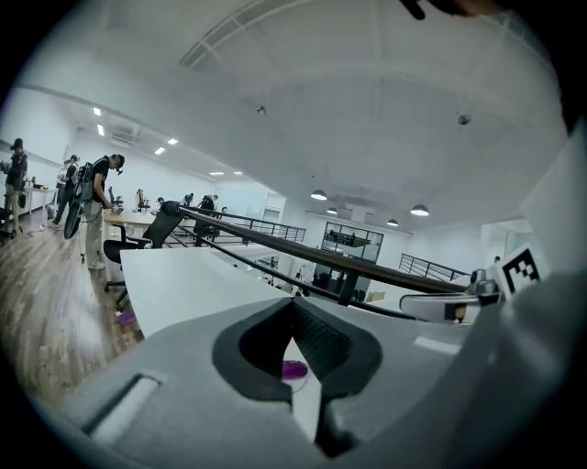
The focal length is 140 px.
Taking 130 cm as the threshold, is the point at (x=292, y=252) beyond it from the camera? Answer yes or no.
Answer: no
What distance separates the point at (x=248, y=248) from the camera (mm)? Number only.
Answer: 4550
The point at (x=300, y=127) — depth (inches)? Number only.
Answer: 120.2
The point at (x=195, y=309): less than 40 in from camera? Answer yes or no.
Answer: yes
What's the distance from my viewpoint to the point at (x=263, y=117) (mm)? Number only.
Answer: 2816
